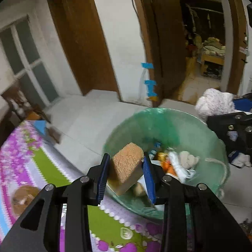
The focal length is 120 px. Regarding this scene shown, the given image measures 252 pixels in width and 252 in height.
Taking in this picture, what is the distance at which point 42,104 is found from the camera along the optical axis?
1989 mm

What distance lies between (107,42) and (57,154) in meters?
1.27

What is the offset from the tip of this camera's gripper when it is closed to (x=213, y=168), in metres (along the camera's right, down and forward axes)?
(0.169, 0.043, 0.044)

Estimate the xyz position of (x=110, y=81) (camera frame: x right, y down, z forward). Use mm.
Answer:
(-244, -698, 1767)

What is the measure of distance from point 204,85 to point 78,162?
215.3 centimetres

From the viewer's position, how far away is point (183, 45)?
4.603 ft

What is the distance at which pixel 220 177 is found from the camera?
0.14 meters

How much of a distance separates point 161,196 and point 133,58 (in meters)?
1.25

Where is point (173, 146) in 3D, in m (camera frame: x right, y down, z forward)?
(0.144, 0.062, 0.336)

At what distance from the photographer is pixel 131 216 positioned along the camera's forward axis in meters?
0.13

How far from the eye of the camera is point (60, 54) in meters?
1.53

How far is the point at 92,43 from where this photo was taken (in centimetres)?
134.3

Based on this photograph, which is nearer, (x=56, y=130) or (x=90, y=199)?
(x=90, y=199)

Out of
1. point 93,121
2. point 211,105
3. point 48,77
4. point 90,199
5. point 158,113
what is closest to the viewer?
point 90,199

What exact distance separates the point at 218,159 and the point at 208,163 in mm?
31

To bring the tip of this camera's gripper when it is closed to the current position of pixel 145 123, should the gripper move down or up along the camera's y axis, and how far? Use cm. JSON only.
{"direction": "up", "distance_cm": 4.5}

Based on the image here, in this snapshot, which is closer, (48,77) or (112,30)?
(112,30)

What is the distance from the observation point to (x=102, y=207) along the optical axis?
14.4 centimetres

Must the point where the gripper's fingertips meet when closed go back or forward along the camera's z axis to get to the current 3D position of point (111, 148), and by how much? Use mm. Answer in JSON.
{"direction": "forward", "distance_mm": 130}

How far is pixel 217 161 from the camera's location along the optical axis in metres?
0.17

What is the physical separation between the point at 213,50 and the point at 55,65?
3166 millimetres

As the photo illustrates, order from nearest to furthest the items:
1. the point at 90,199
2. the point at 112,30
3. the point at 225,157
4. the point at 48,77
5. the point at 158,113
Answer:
the point at 90,199, the point at 225,157, the point at 158,113, the point at 112,30, the point at 48,77

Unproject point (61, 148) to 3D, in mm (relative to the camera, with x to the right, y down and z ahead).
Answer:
(-771, 268, 1256)

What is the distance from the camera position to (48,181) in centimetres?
19.1

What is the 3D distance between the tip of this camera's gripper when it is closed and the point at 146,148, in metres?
0.24

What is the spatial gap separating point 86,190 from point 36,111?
2031 mm
